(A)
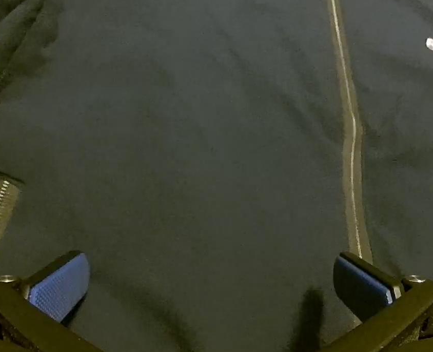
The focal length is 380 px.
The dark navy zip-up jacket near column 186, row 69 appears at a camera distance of 21.9 centimeters.
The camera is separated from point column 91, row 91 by 19.3 centimeters.
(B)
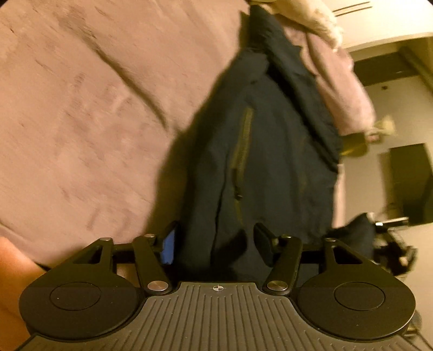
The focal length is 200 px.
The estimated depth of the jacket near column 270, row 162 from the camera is 26.5 centimeters.
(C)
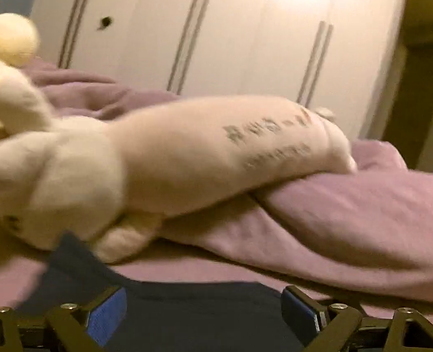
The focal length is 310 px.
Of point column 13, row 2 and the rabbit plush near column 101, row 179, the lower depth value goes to the rabbit plush near column 101, row 179.
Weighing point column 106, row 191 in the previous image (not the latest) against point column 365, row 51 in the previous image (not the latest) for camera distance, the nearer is point column 106, row 191 in the previous image (not the latest).
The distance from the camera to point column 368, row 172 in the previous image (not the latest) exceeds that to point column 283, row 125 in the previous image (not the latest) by 156.6 centimeters.
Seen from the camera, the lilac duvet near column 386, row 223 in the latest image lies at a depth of 42.7 centimeters.
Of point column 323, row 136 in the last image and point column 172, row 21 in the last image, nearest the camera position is point column 323, row 136 in the last image.
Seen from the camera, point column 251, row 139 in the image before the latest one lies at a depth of 23.8 centimeters.
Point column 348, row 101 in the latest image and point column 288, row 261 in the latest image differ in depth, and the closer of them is point column 288, row 261 in the latest image.
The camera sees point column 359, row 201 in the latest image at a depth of 45.2 centimeters.
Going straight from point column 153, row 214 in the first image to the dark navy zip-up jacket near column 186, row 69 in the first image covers 9.6 centimeters.
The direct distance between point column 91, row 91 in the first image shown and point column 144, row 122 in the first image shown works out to 3.4 centimeters.
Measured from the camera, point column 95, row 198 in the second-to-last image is 12.8 centimeters away.
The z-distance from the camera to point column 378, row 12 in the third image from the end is 33.0 centimeters.
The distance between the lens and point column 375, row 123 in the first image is 24.3 centimeters.
